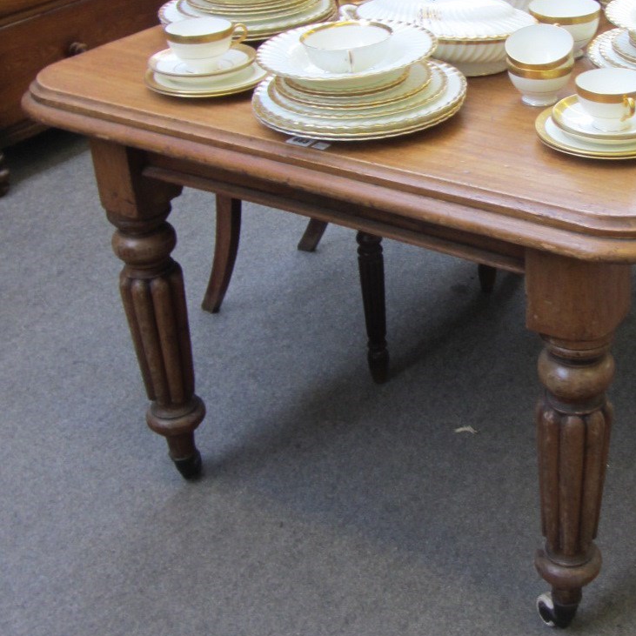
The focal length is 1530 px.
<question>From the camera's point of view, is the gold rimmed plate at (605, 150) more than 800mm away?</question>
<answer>Yes.</answer>
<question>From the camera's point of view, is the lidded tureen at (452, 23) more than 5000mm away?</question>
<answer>No.</answer>
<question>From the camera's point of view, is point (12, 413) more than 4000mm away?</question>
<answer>No.</answer>
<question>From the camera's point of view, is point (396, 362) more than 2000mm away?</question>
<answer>Yes.</answer>
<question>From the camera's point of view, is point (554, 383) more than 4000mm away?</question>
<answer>No.</answer>
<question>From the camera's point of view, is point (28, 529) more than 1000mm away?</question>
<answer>Yes.</answer>
